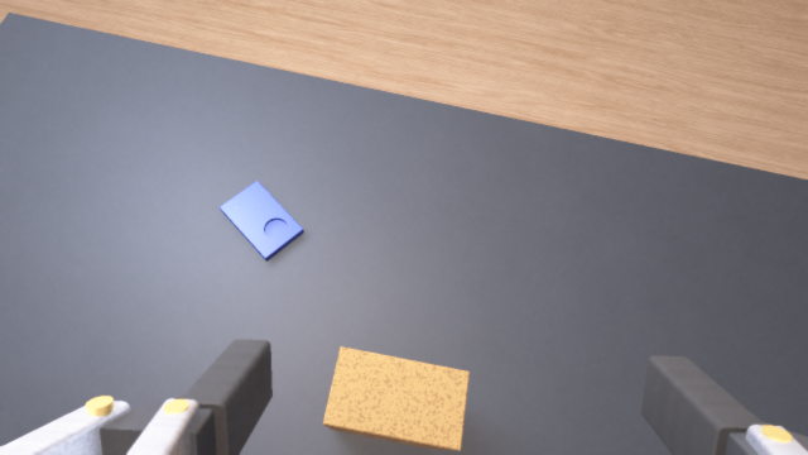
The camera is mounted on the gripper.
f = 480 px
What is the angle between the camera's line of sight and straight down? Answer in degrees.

25°

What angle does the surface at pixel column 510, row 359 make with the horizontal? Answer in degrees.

0°

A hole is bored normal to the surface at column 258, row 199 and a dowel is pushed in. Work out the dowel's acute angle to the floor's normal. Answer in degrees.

0°

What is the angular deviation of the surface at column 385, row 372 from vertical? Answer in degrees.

90°

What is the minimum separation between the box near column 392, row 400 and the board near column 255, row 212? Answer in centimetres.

12.6 cm

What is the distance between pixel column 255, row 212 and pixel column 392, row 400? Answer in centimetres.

24.5 cm

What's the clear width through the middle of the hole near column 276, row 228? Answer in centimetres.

2.2 cm

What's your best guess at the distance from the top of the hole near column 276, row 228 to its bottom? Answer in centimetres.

0.4 cm

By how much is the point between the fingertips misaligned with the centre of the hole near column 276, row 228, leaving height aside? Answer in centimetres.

20.2 cm

